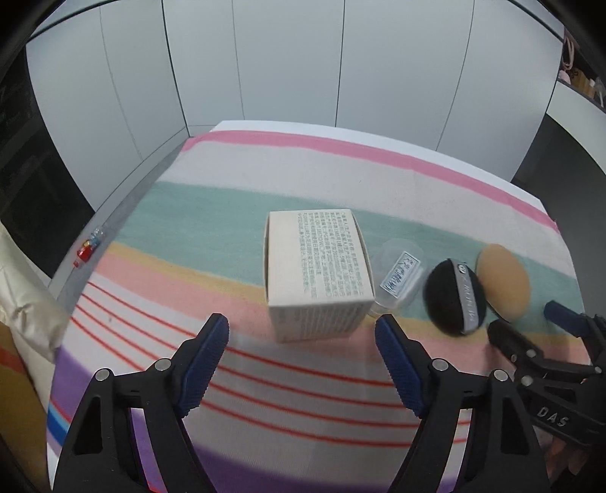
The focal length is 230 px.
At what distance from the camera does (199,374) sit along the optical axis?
7.5cm

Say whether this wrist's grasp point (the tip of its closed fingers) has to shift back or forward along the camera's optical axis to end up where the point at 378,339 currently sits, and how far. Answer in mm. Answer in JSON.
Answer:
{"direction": "back", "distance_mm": 22}

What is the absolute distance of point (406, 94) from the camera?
0.687 meters

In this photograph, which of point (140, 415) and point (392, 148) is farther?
point (392, 148)

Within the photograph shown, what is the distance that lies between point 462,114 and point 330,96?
0.565 meters

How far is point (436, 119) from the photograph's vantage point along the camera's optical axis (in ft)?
2.362

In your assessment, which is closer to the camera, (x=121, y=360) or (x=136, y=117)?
(x=121, y=360)

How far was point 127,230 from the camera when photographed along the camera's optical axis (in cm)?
17.1

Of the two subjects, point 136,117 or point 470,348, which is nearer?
point 470,348

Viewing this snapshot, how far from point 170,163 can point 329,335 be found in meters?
1.282

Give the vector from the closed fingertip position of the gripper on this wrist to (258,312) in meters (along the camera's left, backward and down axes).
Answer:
(0.026, -0.006, -0.001)

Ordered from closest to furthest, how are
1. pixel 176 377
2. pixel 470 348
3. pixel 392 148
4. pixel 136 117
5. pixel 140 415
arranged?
pixel 176 377 < pixel 140 415 < pixel 470 348 < pixel 392 148 < pixel 136 117

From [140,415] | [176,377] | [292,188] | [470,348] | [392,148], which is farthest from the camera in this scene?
[392,148]

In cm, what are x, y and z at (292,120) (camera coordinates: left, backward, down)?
(4.0, -96.7, -63.8)

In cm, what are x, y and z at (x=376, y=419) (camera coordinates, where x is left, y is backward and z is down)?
(-4.1, -10.0, 9.0)

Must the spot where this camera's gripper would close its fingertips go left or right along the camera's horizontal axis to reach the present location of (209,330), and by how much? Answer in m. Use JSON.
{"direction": "left", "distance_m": 0.040}

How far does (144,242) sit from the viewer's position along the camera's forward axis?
6.46 inches

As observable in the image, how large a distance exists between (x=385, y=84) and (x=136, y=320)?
39.92 inches

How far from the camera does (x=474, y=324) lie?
114mm

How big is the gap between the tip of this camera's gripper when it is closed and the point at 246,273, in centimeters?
4.8

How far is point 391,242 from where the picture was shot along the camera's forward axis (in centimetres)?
16.0

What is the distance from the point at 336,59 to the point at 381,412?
40.38 inches

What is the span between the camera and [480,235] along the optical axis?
6.83 inches

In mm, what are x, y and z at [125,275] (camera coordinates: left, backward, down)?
(139, -146, 15)

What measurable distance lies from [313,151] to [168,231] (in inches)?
6.55

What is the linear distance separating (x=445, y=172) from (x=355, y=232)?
8.29 inches

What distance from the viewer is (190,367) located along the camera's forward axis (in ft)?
0.229
